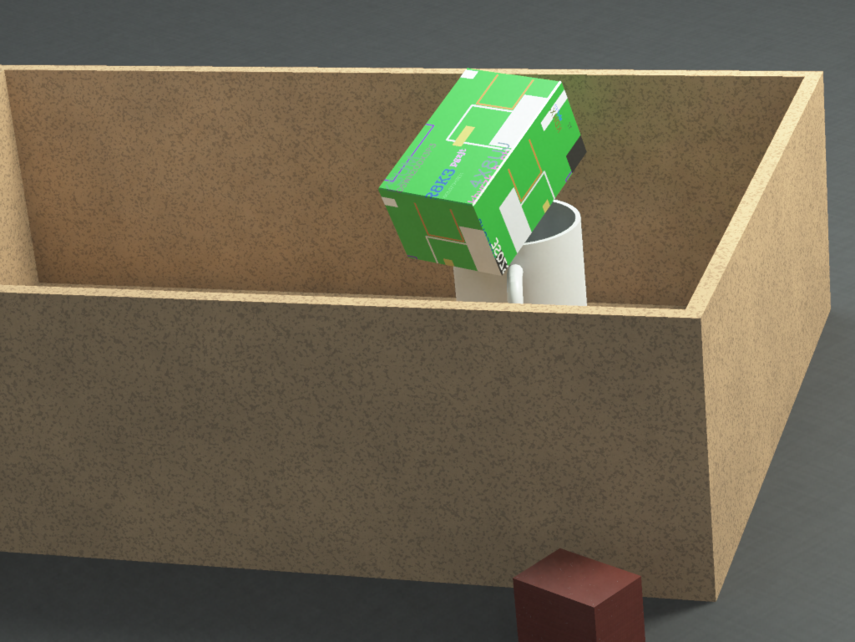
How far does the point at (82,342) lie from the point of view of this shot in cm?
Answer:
148 centimetres.
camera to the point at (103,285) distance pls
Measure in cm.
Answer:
193 centimetres.
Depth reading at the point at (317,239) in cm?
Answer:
186 centimetres.
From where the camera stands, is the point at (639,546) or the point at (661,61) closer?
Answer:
The point at (639,546).
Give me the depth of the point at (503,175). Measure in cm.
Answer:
163 centimetres.
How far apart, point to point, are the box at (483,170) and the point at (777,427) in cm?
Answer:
24 centimetres.
